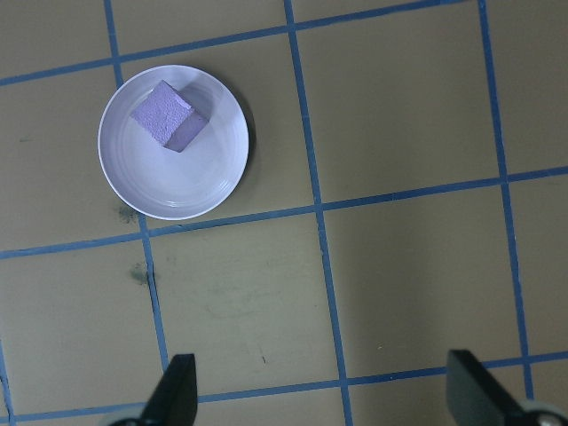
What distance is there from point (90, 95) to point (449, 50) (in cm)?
47.9

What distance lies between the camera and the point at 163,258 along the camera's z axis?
0.560 metres

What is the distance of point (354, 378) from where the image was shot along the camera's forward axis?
550 millimetres

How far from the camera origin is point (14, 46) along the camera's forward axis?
561 millimetres

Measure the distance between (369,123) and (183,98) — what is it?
9.30 inches

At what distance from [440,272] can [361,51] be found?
1.000ft

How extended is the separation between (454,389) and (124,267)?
512 mm

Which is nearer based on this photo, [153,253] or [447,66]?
[447,66]

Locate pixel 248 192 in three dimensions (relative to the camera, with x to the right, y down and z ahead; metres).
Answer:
(-0.055, -0.025, 0.549)

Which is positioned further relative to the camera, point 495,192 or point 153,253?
point 153,253

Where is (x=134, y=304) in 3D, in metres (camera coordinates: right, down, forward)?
(-0.213, 0.130, 0.566)

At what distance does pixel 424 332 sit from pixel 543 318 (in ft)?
0.502

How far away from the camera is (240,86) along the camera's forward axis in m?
0.543

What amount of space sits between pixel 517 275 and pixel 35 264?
653 millimetres

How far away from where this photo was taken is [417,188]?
1.748ft

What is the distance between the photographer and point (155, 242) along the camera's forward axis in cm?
56.0

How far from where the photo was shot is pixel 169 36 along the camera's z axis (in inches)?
21.49

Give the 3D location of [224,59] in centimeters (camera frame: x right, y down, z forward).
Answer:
(-8.5, -20.0, 54.3)

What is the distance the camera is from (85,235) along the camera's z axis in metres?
0.567

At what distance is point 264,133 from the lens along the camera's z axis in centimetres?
54.4

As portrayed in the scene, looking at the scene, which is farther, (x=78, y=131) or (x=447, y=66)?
(x=78, y=131)
